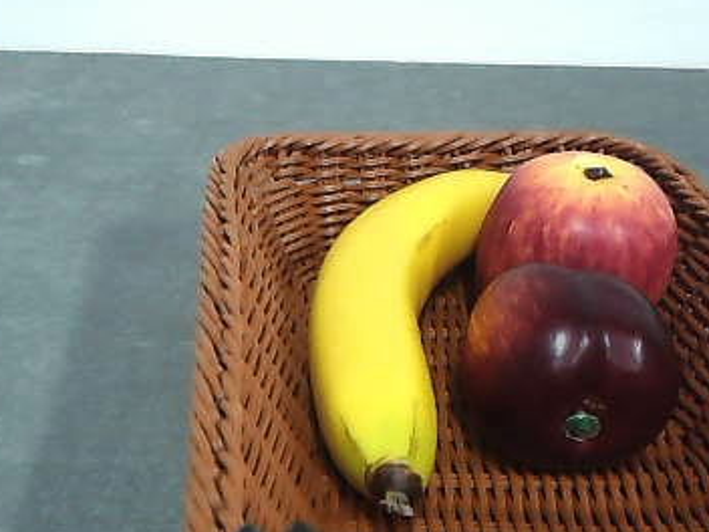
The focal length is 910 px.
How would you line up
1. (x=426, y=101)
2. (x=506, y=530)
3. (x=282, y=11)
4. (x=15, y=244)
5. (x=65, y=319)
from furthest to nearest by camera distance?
(x=282, y=11) > (x=426, y=101) > (x=15, y=244) > (x=65, y=319) > (x=506, y=530)

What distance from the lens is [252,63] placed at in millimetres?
721

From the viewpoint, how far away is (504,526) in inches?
10.86

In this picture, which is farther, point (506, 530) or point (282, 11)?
point (282, 11)

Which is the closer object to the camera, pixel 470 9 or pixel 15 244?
pixel 15 244

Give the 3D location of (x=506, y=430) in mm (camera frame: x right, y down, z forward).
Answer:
(47, 51, 286)

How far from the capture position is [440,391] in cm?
33.5

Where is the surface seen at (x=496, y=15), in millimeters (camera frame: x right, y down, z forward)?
(109, -194, 740)

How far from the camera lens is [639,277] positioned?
1.081 ft

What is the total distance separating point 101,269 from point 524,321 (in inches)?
8.45

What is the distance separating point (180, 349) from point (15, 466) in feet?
0.287

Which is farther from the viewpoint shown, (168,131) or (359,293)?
(168,131)

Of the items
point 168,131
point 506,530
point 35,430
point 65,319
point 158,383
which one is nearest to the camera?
point 506,530

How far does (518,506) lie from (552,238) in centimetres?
9.5

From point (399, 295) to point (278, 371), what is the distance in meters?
0.052

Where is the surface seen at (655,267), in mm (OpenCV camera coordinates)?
(105, 1, 334)

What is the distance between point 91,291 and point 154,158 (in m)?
0.157

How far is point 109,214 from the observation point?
0.465m

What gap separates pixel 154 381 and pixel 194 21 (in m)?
0.443

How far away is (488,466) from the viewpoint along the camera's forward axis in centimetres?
30.0

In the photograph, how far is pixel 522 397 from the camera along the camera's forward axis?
0.278 m

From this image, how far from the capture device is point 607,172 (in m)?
0.345

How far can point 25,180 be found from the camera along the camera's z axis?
0.497 meters
